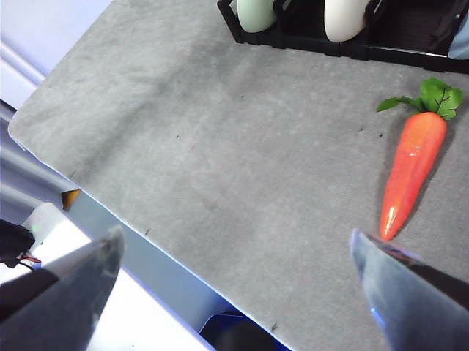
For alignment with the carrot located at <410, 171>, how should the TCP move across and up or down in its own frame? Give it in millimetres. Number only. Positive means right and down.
(170, 45)
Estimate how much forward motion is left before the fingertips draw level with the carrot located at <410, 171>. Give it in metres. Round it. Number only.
0.19
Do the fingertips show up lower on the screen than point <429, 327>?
no
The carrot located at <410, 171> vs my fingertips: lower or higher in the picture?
higher
